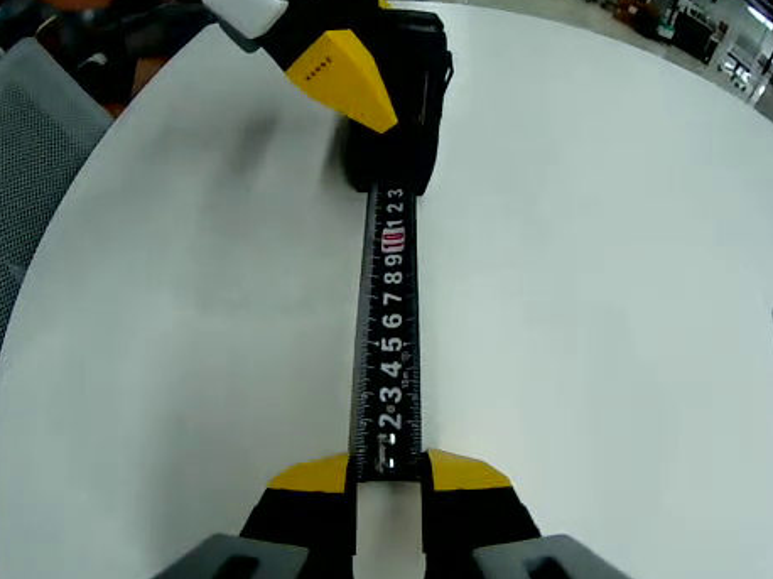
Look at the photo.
- gripper aperture needed for the tape measure at 385,446?
(a) 2.2 centimetres
(b) 0.5 centimetres
(c) 4.7 centimetres
(d) 1.0 centimetres
- (a) 2.2 centimetres
